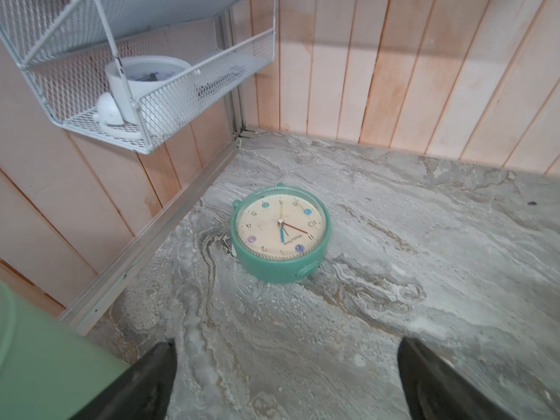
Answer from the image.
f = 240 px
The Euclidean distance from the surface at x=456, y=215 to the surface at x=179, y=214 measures 404mm.
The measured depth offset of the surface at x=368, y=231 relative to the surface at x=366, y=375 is 111mm.
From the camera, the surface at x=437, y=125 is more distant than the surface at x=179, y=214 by 84mm.
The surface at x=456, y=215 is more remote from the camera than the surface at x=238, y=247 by 68mm.
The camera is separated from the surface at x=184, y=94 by 249mm.
